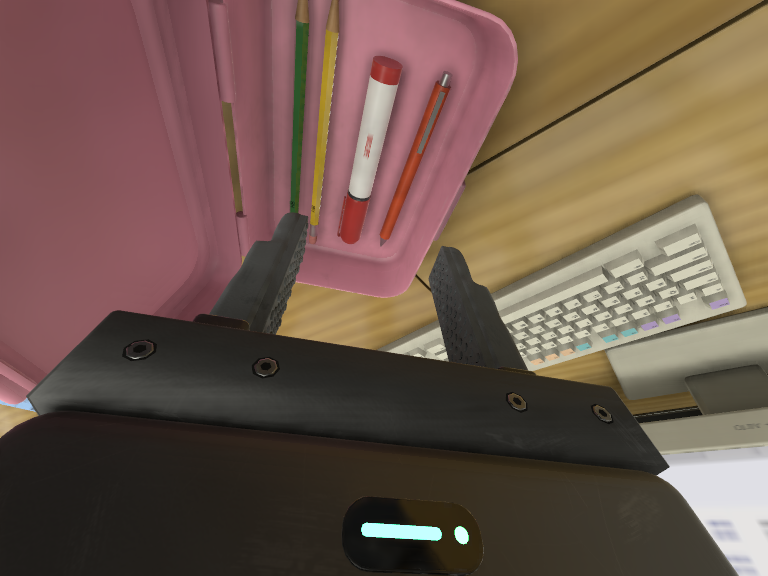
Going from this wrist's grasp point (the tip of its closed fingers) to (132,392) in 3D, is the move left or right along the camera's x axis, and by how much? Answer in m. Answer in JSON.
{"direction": "left", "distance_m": 0.033}

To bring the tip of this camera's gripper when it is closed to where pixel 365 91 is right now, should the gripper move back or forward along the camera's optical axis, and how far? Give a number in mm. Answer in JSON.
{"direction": "forward", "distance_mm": 46}

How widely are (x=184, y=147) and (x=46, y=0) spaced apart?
8.1 centimetres

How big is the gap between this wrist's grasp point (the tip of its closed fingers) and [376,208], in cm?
12.4

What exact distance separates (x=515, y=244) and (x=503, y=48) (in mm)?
173

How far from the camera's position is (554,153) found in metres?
0.228

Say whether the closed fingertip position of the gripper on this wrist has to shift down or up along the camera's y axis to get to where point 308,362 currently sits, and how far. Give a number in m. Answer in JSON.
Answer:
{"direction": "down", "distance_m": 0.033}

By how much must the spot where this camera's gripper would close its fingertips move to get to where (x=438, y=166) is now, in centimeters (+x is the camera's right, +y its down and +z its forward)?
(4.5, -7.0, 8.1)

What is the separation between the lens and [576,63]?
0.186 m

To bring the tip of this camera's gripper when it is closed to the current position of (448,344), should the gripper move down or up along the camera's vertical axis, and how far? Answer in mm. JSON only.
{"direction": "down", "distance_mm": 39}

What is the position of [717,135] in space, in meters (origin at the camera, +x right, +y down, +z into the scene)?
(0.223, -0.102, 0.214)

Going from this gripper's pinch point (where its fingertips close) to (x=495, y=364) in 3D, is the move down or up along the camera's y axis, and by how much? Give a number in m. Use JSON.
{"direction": "down", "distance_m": 0.041}

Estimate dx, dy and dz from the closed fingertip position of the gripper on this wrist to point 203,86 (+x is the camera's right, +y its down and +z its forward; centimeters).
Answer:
(-8.5, -8.2, 0.9)

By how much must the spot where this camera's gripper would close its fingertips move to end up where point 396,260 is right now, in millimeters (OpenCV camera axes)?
(17, -8, 156)

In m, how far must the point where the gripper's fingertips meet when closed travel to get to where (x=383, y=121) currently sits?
0.095

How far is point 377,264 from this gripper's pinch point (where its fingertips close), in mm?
160

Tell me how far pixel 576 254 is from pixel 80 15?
0.348 metres

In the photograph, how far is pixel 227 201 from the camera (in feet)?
0.698

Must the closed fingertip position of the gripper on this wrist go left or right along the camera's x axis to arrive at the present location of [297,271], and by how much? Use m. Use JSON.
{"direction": "left", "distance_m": 0.030}

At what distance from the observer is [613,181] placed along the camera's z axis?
0.243 meters
